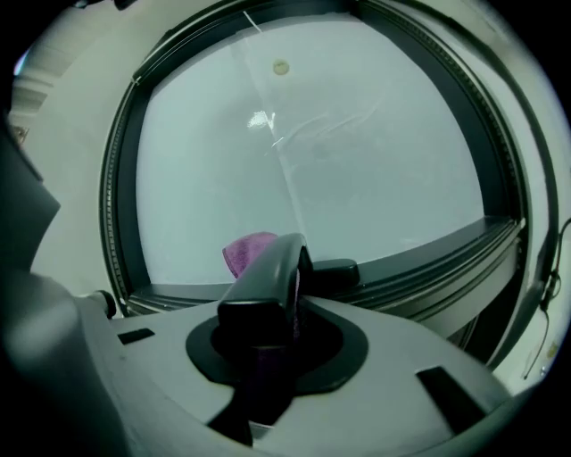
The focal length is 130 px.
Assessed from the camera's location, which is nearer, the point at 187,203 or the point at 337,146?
the point at 337,146

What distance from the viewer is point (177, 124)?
0.201 meters

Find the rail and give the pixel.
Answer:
(429, 261)

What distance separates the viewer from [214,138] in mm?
189

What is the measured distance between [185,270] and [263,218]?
7.78 inches

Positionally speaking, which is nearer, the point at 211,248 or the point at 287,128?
the point at 287,128

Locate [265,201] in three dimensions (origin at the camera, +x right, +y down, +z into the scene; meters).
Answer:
(-0.029, -0.036, 0.184)

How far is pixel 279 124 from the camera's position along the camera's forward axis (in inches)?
6.68

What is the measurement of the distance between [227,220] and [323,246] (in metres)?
0.147

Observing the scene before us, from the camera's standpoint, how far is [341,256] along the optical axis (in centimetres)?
17.1

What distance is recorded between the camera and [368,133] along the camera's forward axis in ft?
0.493

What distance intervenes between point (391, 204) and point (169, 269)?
42.1 centimetres

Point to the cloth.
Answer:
[248,252]

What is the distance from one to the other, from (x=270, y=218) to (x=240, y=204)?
0.166ft

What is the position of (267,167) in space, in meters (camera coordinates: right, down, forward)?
(-0.026, -0.084, 0.179)

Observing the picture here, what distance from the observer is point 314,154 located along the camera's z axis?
167 mm

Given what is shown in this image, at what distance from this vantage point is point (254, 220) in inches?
7.44

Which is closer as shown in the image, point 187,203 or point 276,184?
point 276,184

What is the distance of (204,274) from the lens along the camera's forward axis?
21.5cm
